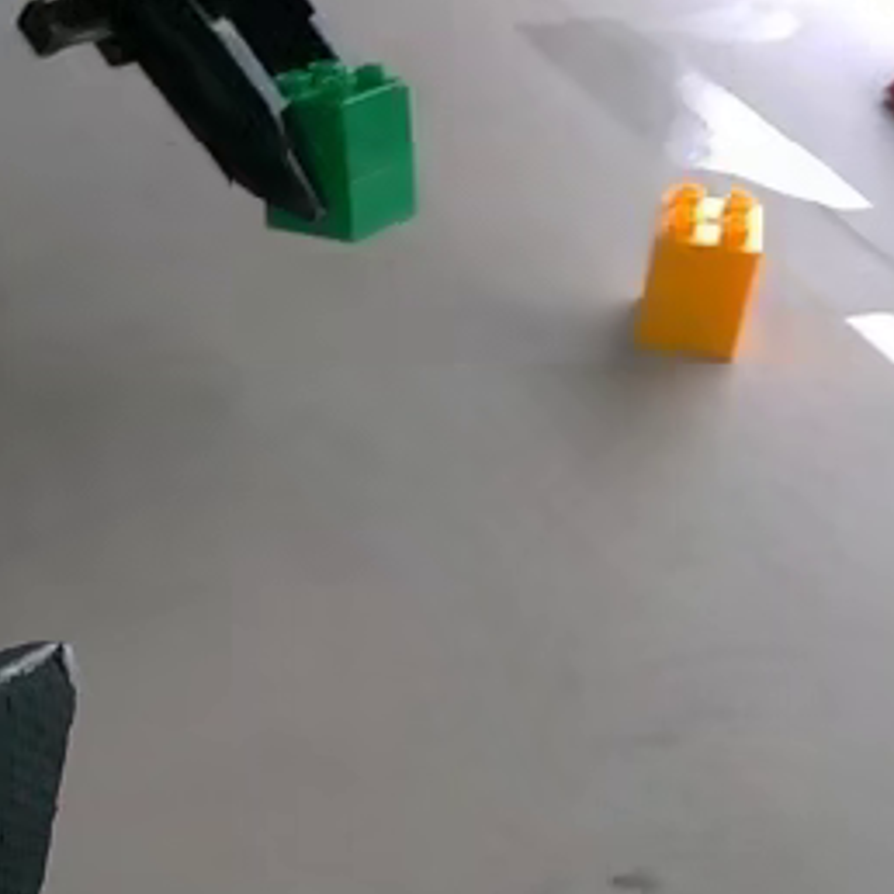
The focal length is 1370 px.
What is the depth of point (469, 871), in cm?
26.2
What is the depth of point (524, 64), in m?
0.581
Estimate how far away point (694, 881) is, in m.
0.263
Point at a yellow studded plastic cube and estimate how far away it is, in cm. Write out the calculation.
Location: (705, 268)
Edge pixels: (685, 352), (719, 200)
Span in the image = sqrt((719 - 685)^2 + (352 - 200)^2) = 156 px
Physical span ≈ 4.6 cm
Distance = focal length * physical span / span in the image = 1370 * 4.6 / 156 = 40.4 cm
